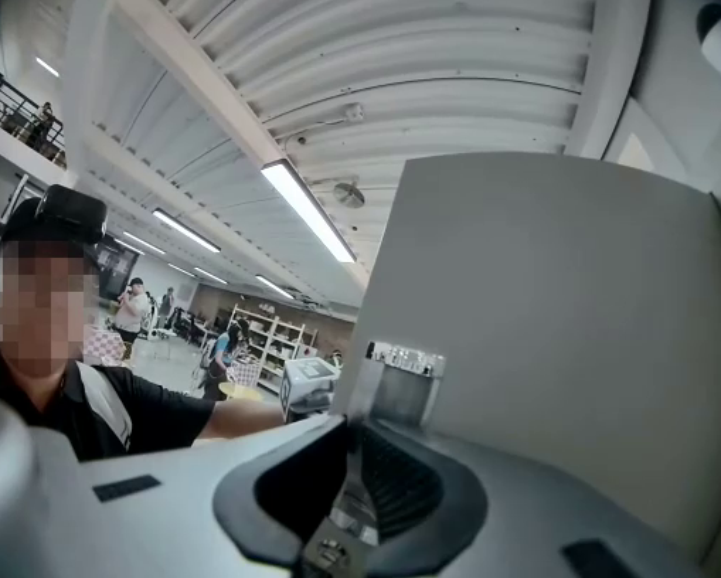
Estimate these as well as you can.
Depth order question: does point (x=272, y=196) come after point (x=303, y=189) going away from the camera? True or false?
True.
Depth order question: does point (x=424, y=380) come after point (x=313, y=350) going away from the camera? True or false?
False.
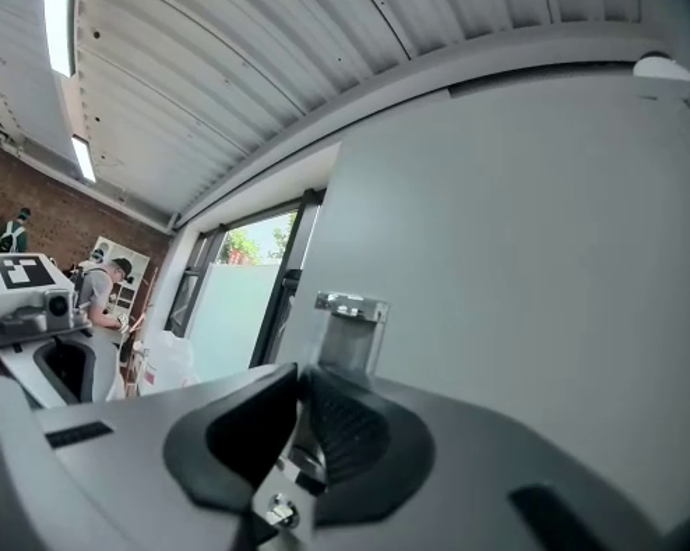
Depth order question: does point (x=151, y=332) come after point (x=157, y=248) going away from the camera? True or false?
False.
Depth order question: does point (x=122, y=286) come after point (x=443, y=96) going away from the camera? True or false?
True.
